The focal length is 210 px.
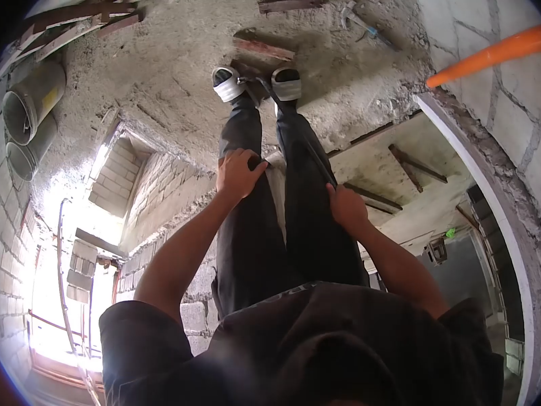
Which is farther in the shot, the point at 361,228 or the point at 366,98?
the point at 366,98

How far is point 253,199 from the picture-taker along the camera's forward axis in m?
0.49

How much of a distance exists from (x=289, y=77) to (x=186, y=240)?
703 mm

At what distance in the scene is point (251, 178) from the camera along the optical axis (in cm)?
47.0

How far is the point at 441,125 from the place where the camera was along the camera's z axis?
0.64 meters

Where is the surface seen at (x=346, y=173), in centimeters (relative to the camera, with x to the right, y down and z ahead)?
(48.7, -18.8, 127.0)

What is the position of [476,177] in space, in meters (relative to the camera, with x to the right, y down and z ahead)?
(0.813, -0.102, 0.508)

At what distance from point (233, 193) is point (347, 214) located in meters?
0.26

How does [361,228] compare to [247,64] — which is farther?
[247,64]

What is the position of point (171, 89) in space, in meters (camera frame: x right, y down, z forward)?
(-0.440, -0.492, 0.737)

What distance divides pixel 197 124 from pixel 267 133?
1.144 feet

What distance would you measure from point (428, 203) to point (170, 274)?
241.7 cm

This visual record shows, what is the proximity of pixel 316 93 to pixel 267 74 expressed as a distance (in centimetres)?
24.4

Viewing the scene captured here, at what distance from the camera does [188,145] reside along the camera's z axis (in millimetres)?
995

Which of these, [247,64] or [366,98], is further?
[366,98]

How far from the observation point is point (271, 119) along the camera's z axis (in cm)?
92.8

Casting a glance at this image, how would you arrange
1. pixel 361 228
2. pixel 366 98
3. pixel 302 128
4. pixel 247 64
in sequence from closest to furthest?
1. pixel 361 228
2. pixel 302 128
3. pixel 247 64
4. pixel 366 98

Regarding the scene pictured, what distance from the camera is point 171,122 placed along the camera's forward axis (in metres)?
0.88

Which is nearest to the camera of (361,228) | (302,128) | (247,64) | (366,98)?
(361,228)

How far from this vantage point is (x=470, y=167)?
52.6 cm

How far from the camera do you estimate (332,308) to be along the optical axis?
146mm

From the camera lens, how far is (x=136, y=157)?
3.80m

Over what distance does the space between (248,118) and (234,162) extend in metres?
0.30
